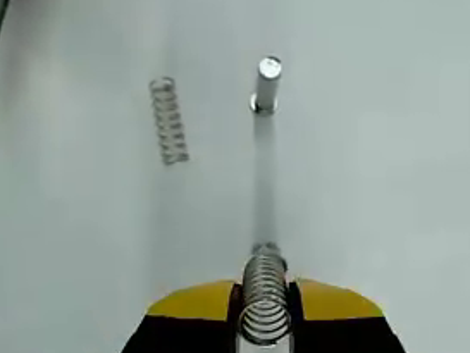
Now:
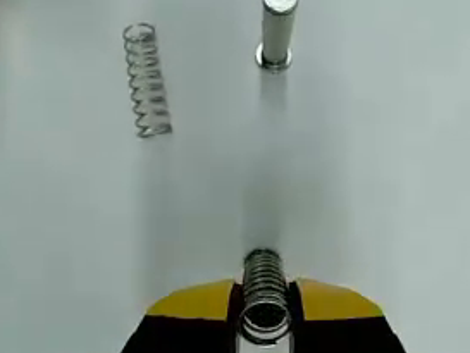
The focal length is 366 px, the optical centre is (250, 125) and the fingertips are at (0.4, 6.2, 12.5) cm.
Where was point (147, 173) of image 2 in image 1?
[165, 193]
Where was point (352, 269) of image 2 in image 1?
[347, 273]
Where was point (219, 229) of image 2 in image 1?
[225, 236]
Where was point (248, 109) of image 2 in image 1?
[246, 144]
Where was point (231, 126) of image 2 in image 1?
[233, 156]
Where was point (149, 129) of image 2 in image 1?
[172, 158]
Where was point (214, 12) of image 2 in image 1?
[219, 67]
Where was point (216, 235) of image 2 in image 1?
[223, 240]
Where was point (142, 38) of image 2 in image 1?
[164, 89]
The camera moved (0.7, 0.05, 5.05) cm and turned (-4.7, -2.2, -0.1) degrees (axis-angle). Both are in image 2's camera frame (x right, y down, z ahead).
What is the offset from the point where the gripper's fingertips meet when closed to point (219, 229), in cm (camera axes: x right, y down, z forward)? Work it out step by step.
Same point in image 1: (225, 236)
Lens distortion: small
With the camera's turn undone = (225, 236) rotated by (4.7, 2.2, 0.1) degrees = (239, 204)
Shift in y = 204 - 229 = -25 px
Pixels from centre = 204 - 125 = 79 px
Depth = (focal length × move down - pixels from centre × move ahead) / shift = (366 × 0.05 - 79 × 5.05) / (-25) = (18.3 - 398.95) / (-25) = -380.65 / (-25) = 15.2 cm
Right of the camera ≈ -1.3 cm
Down from the camera ≈ 4.5 cm
Offset = (right, down, depth) - fingertips = (-1.3, 4.5, 15.2) - (0.4, 6.2, 12.5) = (-1.7, -1.7, 2.7) cm
Between the fingers? no
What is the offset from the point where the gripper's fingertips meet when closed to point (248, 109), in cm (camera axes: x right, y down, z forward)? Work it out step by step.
Same point in image 1: (246, 144)
Lens distortion: small
With the camera's turn undone = (246, 144) rotated by (4.7, 2.2, 0.1) degrees = (260, 114)
Shift in x = 260 - 248 = 12 px
Pixels from centre = 260 - 250 = 10 px
Depth = (focal length × move right - pixels from centre × move ahead) / shift = (366 × 0.7 - 10 × 5.05) / 12 = (256.2 - 50.5) / 12 = 205.7 / 12 = 17.1 cm
Right of the camera = (x - centre x) × depth / focal length = (248 - 250) × 17.1 / 366 = -0.1 cm
Down from the camera = (y - centre y) × depth / focal length = (109 - 125) × 17.1 / 366 = -0.7 cm
Offset = (right, down, depth) - fingertips = (-0.1, -0.7, 17.1) - (0.4, 6.2, 12.5) = (-0.5, -6.9, 4.6) cm
Between the fingers? no
